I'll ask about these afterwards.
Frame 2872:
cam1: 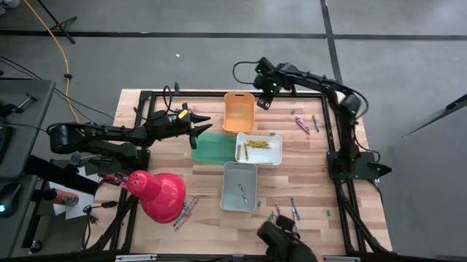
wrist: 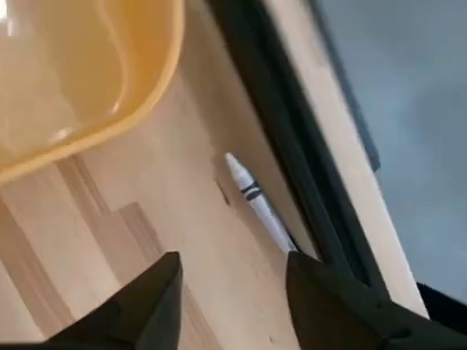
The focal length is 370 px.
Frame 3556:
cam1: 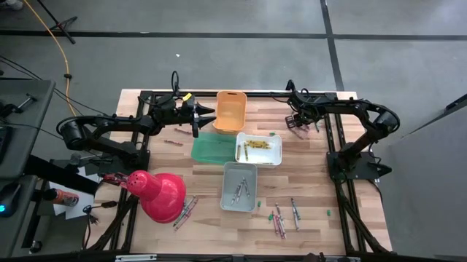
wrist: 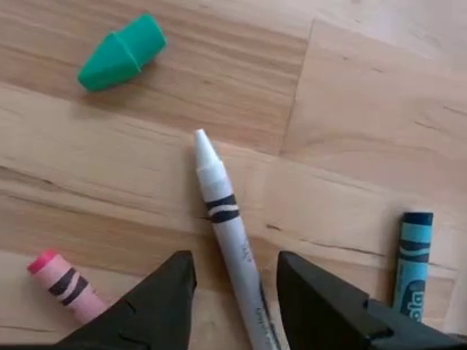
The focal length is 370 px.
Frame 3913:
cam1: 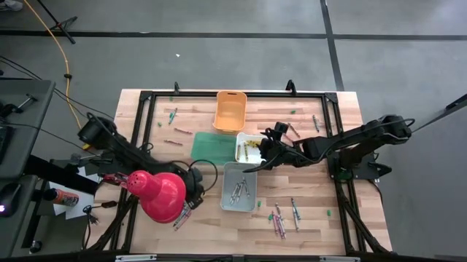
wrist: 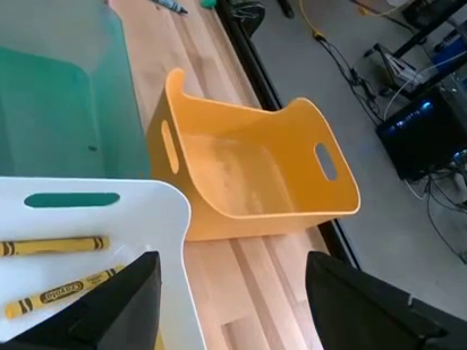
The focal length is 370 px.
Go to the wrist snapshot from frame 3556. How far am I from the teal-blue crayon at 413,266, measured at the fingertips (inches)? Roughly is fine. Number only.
2
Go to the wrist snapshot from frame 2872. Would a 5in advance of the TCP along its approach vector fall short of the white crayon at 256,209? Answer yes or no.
No.
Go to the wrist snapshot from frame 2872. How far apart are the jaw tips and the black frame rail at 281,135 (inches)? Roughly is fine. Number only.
3
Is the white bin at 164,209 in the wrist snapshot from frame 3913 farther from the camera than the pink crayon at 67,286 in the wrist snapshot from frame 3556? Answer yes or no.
Yes.
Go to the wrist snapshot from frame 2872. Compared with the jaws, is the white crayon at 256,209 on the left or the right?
right
